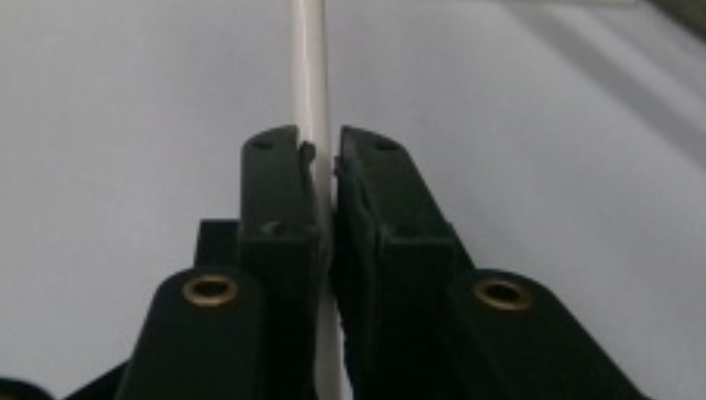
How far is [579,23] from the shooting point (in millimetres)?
193

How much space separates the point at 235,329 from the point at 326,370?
0.091 feet

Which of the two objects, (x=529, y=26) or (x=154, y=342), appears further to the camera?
(x=529, y=26)

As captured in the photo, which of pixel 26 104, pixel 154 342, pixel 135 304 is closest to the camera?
pixel 154 342

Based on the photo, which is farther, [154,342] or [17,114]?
[17,114]

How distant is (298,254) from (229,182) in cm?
9.7

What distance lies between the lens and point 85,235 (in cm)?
16.0

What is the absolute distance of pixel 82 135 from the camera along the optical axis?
17.2 centimetres

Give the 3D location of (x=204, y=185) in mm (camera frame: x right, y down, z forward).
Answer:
(-37, -4, 167)

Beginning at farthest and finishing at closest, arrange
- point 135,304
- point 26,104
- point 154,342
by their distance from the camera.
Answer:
1. point 26,104
2. point 135,304
3. point 154,342

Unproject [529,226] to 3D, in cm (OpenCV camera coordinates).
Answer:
(4.0, 0.6, 16.7)

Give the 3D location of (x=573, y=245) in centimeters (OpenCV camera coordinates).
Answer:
(4.9, 1.0, 16.5)

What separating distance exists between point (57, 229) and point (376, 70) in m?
0.093

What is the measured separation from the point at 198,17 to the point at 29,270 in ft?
0.277

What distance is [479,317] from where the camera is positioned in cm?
6.9

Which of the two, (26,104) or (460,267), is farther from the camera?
(26,104)

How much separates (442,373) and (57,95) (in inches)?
5.67

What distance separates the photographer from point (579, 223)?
0.550ft

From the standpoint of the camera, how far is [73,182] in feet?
0.544

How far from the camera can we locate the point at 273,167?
0.292ft

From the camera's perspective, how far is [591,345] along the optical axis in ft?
0.216

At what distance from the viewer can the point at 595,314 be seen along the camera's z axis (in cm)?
15.9
